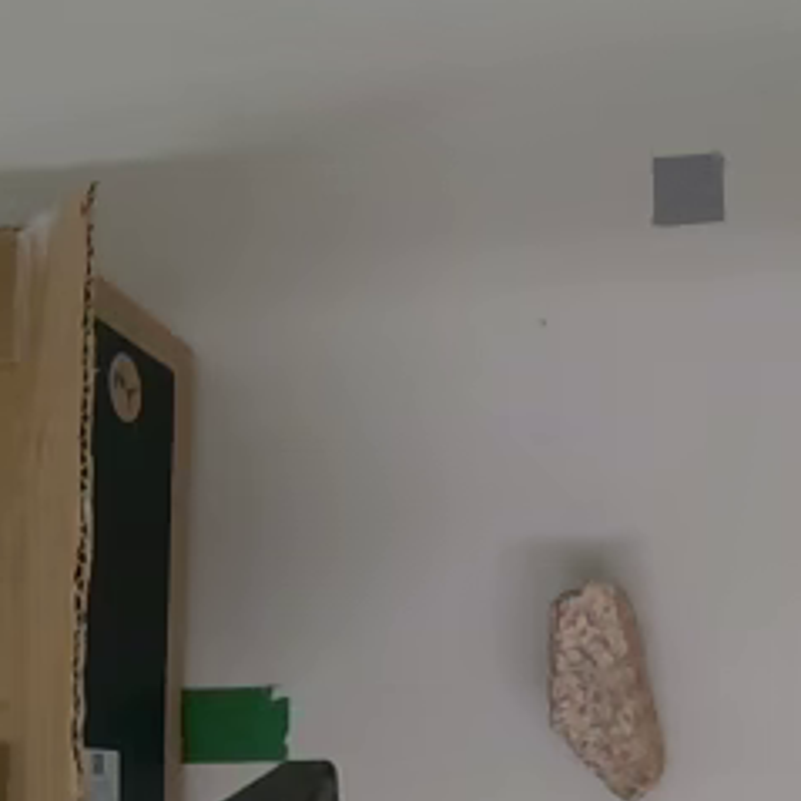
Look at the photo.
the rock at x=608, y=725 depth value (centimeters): 40.4
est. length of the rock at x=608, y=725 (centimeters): 6.6
